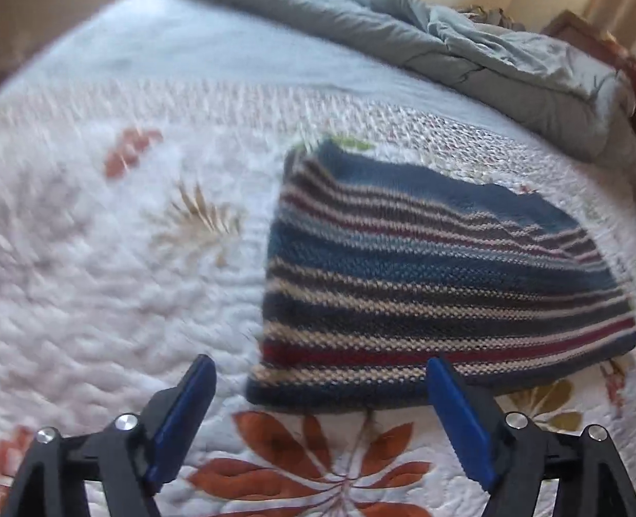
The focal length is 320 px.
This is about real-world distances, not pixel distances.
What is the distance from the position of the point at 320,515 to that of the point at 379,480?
0.041 meters

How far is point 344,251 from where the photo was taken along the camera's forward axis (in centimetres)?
22.0

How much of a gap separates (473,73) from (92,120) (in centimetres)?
83.9

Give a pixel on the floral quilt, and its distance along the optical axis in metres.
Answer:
(80, 251), 0.187 metres

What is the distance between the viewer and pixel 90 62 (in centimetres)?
40.7

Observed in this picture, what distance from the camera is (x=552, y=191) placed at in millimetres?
476

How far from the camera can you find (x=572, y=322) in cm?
24.1

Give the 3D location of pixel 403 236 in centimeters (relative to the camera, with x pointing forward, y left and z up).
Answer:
(24.4, -6.8, 1.7)

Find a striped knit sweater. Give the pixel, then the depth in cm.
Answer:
(429, 277), 22.0 cm

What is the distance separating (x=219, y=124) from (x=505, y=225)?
354 millimetres

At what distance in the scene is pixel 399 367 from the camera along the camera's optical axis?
0.589 feet

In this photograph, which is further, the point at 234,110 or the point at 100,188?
the point at 234,110

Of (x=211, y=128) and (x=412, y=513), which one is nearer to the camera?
(x=412, y=513)

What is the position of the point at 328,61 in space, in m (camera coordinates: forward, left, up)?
(0.611, -0.023, 0.446)

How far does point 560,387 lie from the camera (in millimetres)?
217

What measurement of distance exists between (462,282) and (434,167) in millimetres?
239

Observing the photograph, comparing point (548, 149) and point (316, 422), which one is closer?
point (316, 422)

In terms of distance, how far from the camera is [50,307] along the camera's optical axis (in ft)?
0.511

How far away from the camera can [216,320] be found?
19.0 cm

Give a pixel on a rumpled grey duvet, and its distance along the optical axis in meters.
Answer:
(470, 56), 0.636 meters
